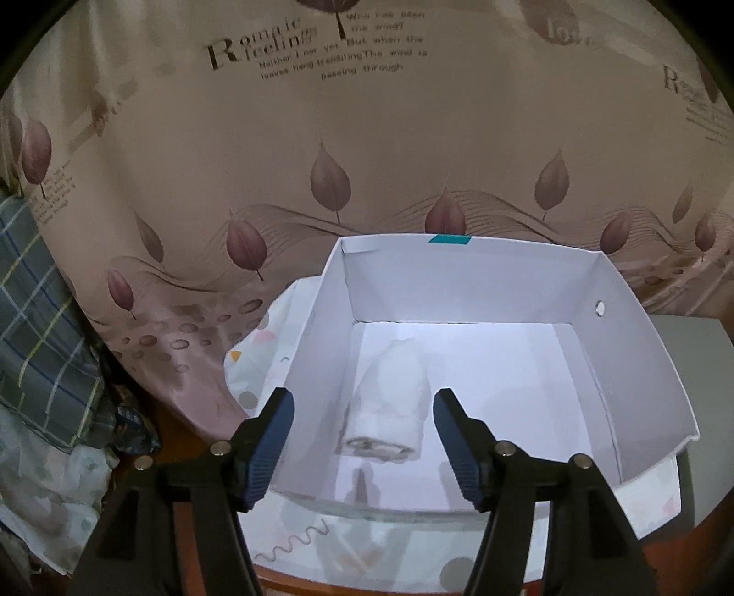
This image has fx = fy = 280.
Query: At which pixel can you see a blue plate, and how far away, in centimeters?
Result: I don't see a blue plate.
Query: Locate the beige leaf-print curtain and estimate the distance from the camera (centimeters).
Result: column 321, row 138, 28.4 centimetres
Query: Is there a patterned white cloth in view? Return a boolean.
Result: True
